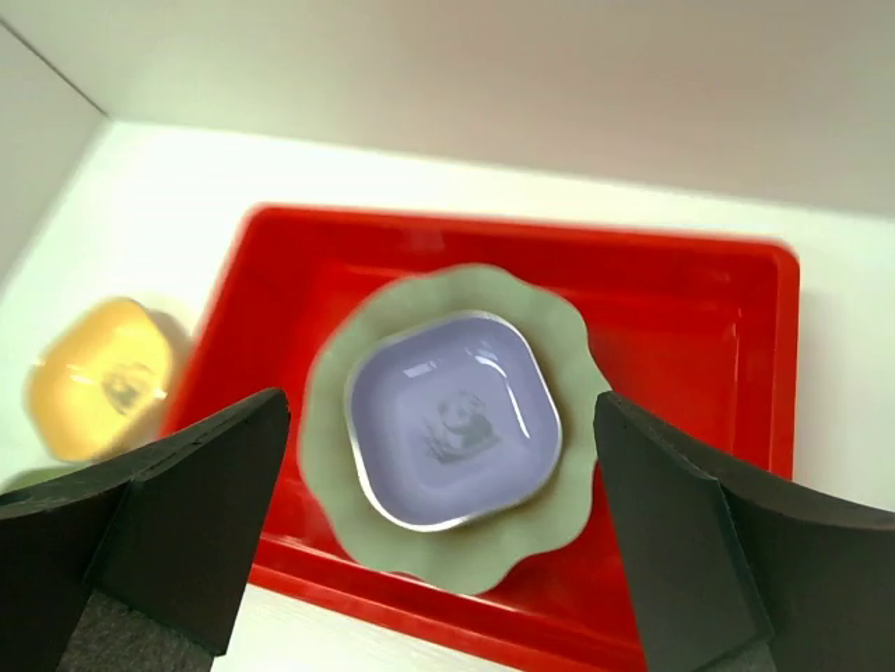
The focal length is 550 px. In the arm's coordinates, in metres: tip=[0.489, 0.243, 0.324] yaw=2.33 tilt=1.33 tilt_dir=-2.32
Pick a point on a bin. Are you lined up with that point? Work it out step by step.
Bin: pixel (699, 322)
Where the gripper would land, going straight down: (541, 517)
Error right in the picture ≈ 0.127 m
Error up in the picture ≈ 0.147 m
Picture right, in the arm's axes = (cos(yaw), sin(yaw)) = (cos(2.33), sin(2.33)) = (-0.688, 0.725)
Picture up, in the arm's axes = (-sin(yaw), cos(yaw)) = (-0.725, -0.688)
Move = error right · picture right + error up · picture up = 0.127 · (-0.688, 0.725) + 0.147 · (-0.725, -0.688) = (-0.194, -0.009) m
New position = tip + move = (0.489, 0.243) + (-0.194, -0.009) = (0.295, 0.234) m
Distance to move = √((-0.194)² + (-0.009)²) = 0.194 m
Lined up (within 0.02 m)? 0.194 ≥ 0.02, so no
